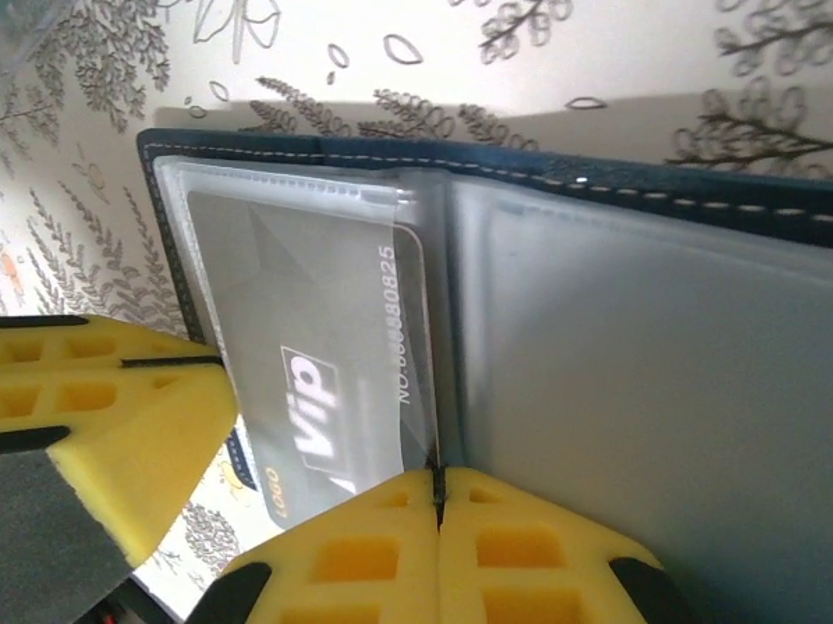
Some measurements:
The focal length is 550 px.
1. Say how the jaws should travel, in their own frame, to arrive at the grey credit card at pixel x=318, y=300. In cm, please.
Left: 2.0 cm, up: 3.1 cm, forward: 1.4 cm.
